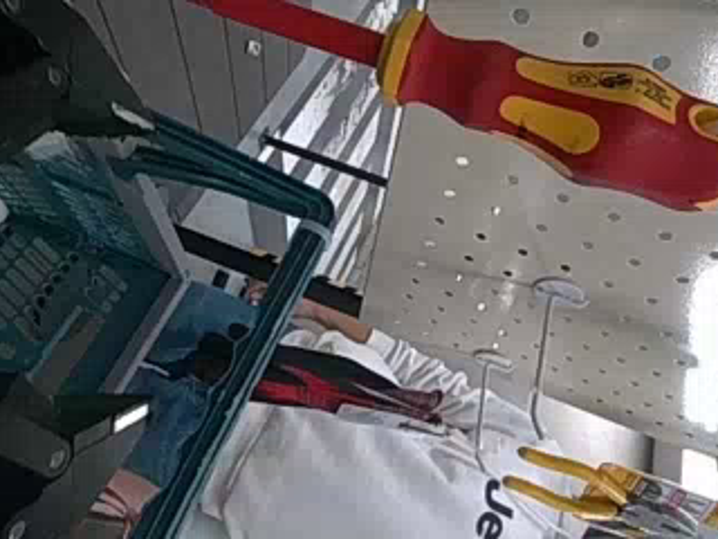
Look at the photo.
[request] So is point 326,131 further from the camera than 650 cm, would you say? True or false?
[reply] false
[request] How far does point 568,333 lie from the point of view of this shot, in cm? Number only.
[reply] 37.6
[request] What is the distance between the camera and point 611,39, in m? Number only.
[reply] 0.189
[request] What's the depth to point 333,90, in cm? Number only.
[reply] 313.3
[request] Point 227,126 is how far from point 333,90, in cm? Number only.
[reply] 263.8
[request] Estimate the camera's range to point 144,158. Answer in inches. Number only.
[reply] 9.4
